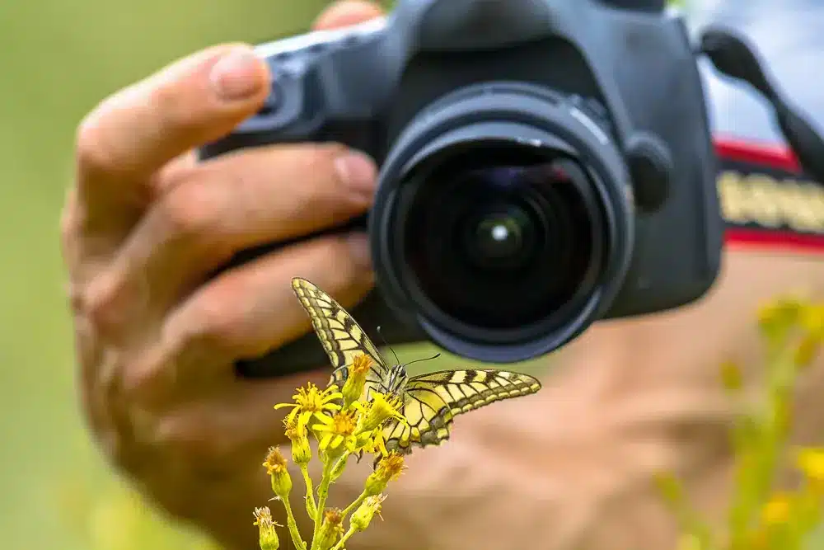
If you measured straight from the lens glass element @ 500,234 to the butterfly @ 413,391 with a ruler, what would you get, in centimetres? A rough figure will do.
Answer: about 14 cm
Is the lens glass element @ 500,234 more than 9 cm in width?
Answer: nope
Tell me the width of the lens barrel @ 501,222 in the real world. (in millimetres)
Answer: about 81 mm
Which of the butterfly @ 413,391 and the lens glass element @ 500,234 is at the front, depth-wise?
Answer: the butterfly
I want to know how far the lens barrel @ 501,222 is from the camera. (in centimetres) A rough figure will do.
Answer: about 38 cm
